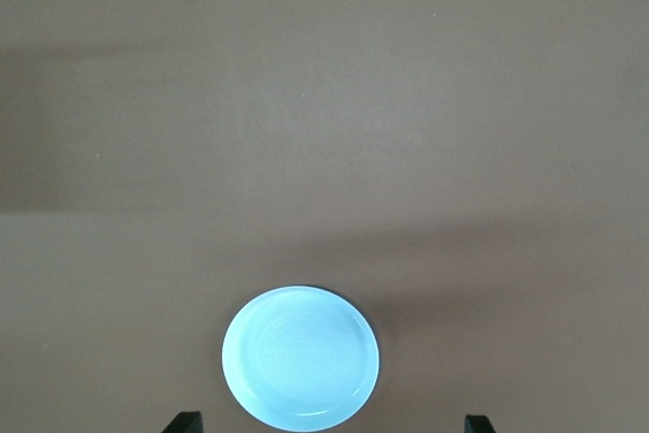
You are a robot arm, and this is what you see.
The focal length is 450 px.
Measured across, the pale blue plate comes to 18.5 centimetres.
